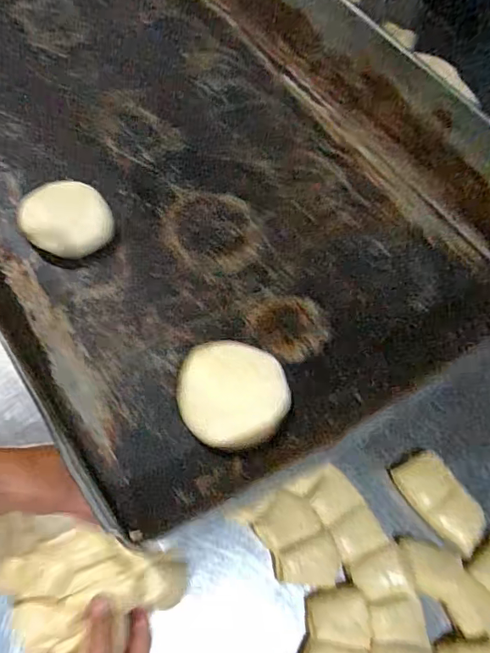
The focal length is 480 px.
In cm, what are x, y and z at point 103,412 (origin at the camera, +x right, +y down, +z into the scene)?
(-9.8, 5.7, 30.5)

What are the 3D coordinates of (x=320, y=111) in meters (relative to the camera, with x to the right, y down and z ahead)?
(0.059, -0.198, 0.468)

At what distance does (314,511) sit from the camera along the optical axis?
20.21 inches

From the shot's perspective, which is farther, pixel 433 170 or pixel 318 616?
pixel 318 616

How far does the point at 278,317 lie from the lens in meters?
0.366

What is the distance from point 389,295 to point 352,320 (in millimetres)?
38

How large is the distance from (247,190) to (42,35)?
0.296 m

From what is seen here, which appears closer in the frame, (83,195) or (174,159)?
(83,195)

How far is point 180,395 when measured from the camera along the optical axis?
31.2 cm

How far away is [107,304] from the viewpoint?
0.341 m

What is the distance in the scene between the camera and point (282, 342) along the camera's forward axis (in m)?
0.357

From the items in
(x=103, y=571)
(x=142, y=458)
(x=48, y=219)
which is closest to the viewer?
(x=142, y=458)

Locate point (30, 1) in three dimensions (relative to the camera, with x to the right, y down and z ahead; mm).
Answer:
(-233, -351, 472)

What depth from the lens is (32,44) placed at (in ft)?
1.539

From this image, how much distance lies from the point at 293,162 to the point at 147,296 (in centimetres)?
18.5

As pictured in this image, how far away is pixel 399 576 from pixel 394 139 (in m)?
0.407

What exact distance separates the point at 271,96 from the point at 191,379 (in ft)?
0.997

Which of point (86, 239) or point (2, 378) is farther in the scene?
point (2, 378)

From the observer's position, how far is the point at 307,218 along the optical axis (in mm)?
415

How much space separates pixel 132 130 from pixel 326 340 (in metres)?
0.251

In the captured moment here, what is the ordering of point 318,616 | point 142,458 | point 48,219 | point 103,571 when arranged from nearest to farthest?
point 142,458, point 48,219, point 103,571, point 318,616

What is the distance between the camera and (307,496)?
51.7cm

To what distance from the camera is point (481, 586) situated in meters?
0.532
